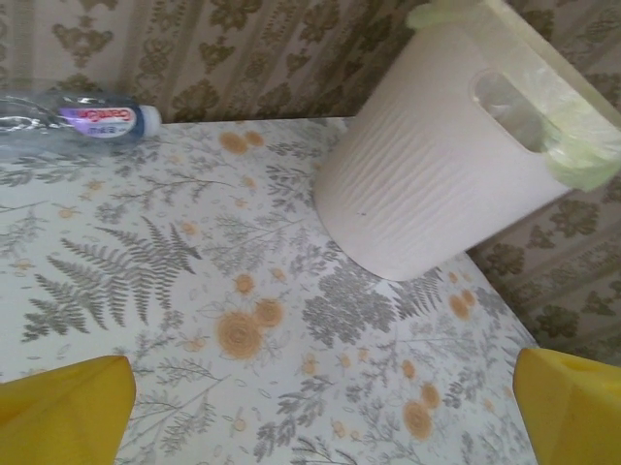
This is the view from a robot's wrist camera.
<question>Sideways distance, fingertips to the cream-white bin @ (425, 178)? Roughly is fine.</question>
<answer>Right: 0.11 meters</answer>
<question>How far in front of the end effector tip, along its axis, is the cream-white bin? Roughly is fine.</question>
<answer>0.31 meters</answer>
